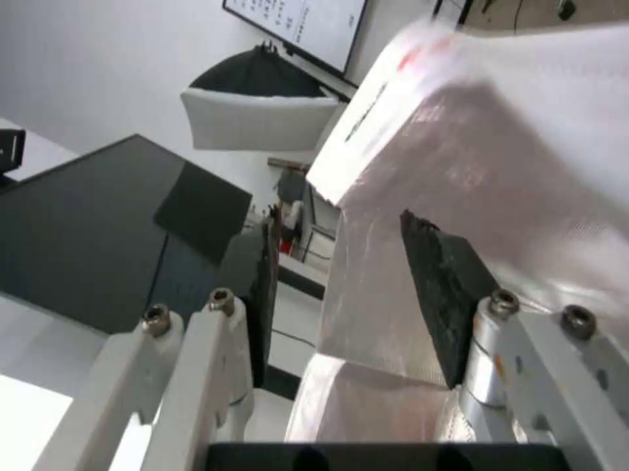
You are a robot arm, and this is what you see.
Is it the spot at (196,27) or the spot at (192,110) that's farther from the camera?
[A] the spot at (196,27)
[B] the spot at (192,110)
A
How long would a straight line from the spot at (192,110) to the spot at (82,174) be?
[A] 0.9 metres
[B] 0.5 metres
B
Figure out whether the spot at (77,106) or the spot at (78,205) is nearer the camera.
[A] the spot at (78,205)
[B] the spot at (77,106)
A
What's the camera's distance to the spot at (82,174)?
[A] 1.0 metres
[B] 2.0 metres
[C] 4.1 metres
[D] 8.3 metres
A
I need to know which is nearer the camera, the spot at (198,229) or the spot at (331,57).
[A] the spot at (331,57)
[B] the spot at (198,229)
B
